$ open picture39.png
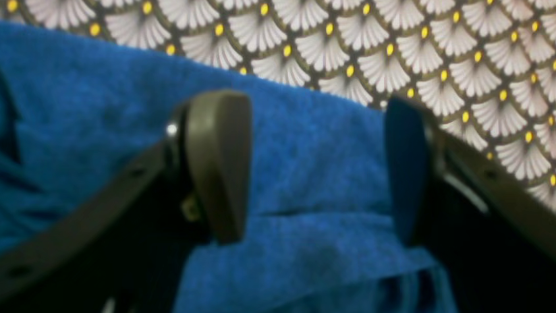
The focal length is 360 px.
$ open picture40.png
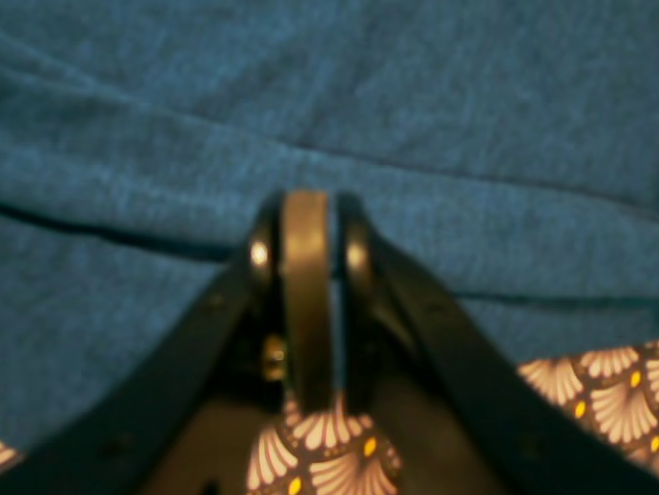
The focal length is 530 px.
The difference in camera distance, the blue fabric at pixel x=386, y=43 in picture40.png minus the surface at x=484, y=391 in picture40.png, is 11 centimetres.
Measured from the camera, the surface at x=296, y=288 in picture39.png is 15 centimetres away.
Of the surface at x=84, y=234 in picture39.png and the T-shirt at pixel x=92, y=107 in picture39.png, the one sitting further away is the T-shirt at pixel x=92, y=107 in picture39.png.
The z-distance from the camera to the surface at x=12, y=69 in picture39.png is 17 centimetres.
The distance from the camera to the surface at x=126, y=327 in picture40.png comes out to 15 centimetres.
